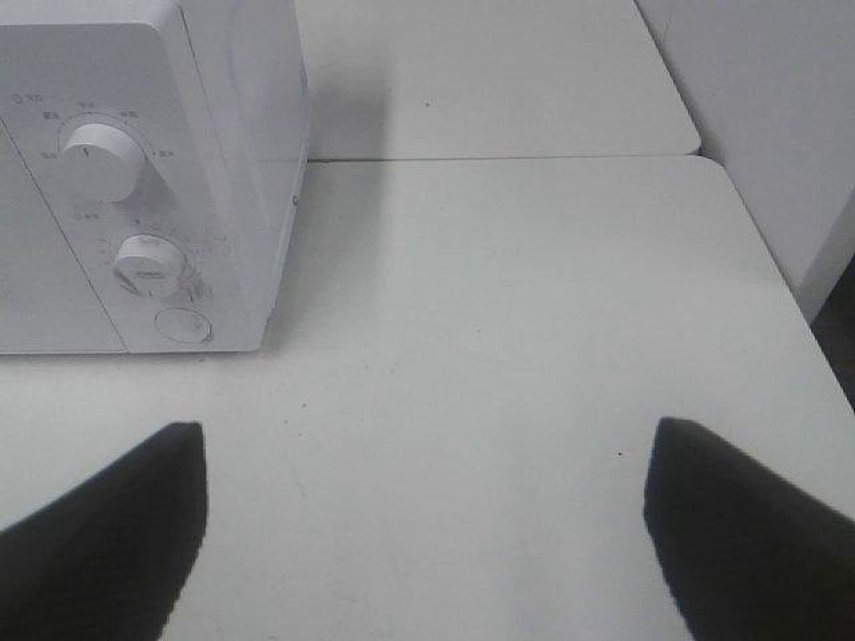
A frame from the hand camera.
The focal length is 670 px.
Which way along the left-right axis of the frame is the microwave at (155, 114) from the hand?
Left
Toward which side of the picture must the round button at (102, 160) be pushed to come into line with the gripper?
Right
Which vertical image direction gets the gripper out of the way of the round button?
Down
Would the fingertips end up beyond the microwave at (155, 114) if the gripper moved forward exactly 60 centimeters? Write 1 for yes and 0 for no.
1
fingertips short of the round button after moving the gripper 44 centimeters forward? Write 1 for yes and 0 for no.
0
